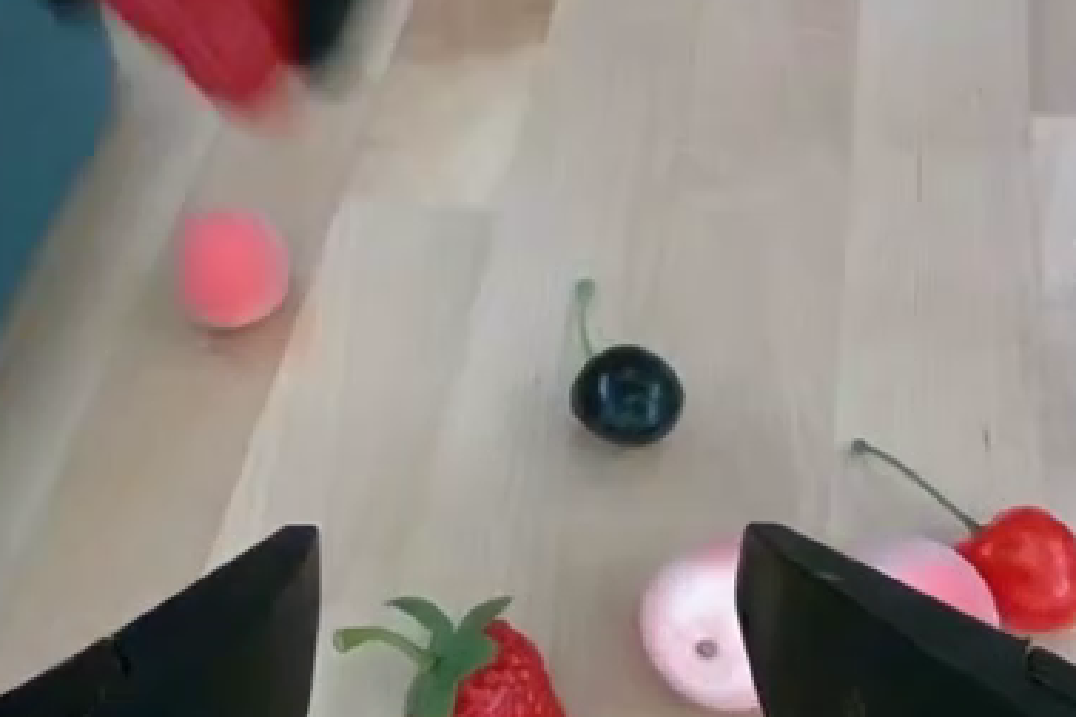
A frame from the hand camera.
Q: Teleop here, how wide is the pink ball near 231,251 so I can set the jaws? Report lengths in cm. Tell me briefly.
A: The real-world width of the pink ball near 231,251 is close to 2.9 centimetres.
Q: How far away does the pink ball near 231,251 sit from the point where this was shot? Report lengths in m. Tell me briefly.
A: The pink ball near 231,251 has a depth from the camera of 0.240 metres.
